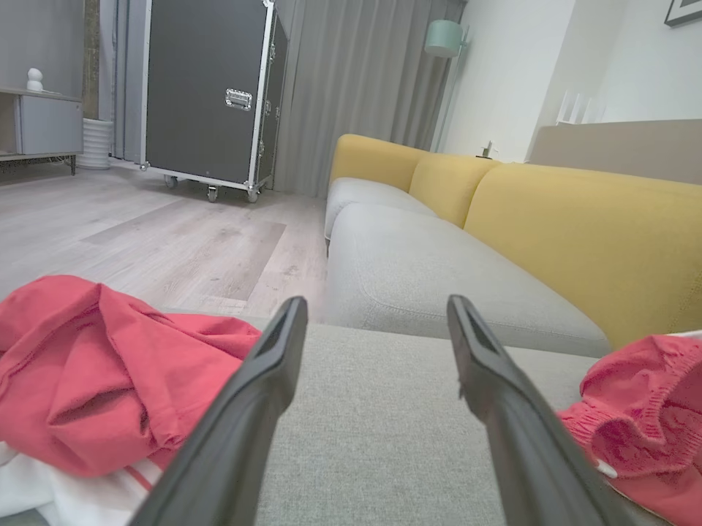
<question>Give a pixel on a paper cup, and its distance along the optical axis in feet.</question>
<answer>paper cup not found</answer>
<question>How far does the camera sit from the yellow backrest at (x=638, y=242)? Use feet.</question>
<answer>about 2.4 ft</answer>
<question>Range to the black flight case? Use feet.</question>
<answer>about 7.5 ft</answer>
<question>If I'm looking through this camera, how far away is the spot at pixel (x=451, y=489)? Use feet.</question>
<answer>about 0.8 ft</answer>
